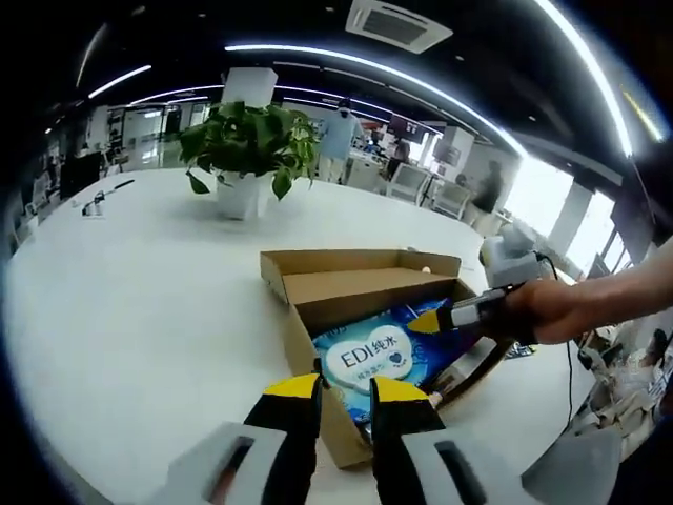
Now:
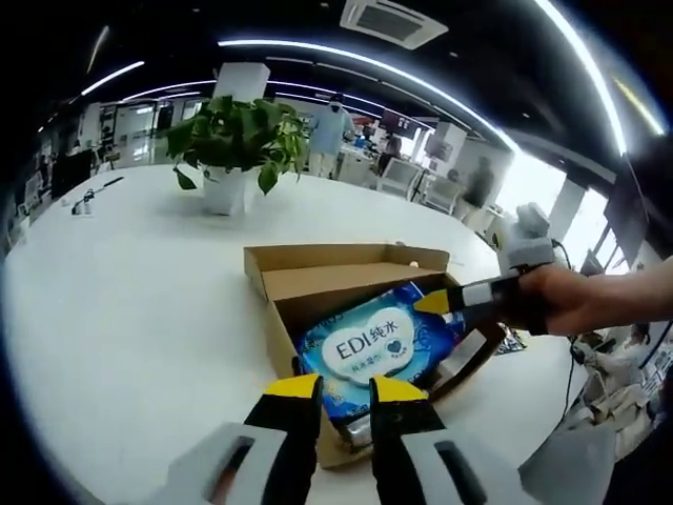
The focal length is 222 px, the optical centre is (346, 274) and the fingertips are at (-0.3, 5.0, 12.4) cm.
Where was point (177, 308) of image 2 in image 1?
[191, 312]
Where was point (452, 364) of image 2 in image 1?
[464, 367]
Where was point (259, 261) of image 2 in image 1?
[278, 265]
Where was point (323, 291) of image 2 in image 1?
[343, 296]
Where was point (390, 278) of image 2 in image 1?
[404, 283]
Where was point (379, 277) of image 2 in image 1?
[393, 282]
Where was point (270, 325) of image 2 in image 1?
[288, 330]
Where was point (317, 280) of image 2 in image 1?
[336, 284]
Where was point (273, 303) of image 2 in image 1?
[294, 307]
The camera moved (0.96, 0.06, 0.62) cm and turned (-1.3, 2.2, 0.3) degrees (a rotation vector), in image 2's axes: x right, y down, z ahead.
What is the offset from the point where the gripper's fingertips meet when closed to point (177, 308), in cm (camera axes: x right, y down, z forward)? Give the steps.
Same point in image 1: (191, 312)
Lens distortion: too large to triangulate
Depth: about 24.3 cm
Right of the camera: about -23.9 cm
Down from the camera: about 4.8 cm
From the fingertips = (right, down, depth) - fingertips = (-23.9, 4.8, 24.3) - (-0.3, 5.0, 12.4) = (-23.6, -0.2, 11.9) cm
Between the fingers? no
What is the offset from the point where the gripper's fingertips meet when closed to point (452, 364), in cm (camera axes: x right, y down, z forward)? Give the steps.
Same point in image 1: (464, 367)
Lens distortion: too large to triangulate
Depth: about 22.7 cm
Right of the camera: about 12.6 cm
Down from the camera: about 10.7 cm
From the fingertips = (right, down, depth) - fingertips = (12.6, 10.7, 22.7) - (-0.3, 5.0, 12.4) = (12.9, 5.7, 10.3) cm
Between the fingers? no
